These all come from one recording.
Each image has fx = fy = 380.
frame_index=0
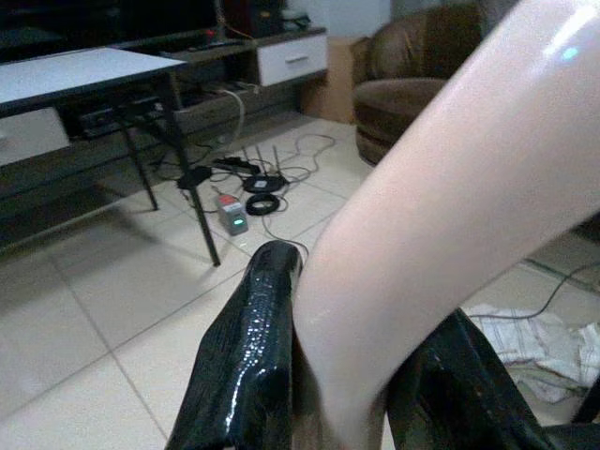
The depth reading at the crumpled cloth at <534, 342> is 35 inches.
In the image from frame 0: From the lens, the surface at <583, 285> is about 40 inches away.
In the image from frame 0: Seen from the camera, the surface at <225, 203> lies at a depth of 54 inches.
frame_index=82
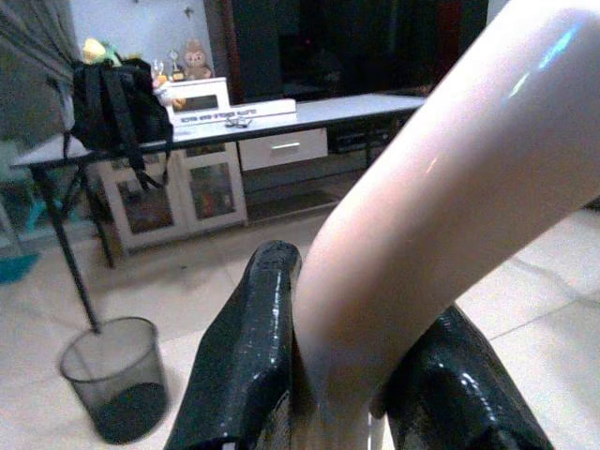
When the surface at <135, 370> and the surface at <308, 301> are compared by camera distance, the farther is the surface at <135, 370>.
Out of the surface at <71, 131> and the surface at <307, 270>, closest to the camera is the surface at <307, 270>.
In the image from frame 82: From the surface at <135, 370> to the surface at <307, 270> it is 39 inches.
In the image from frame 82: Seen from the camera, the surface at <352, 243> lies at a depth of 2 inches.
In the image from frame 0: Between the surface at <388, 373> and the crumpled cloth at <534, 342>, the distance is 40 inches.
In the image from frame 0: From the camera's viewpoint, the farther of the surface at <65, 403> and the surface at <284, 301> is the surface at <65, 403>.
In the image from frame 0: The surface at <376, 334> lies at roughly 2 inches from the camera.
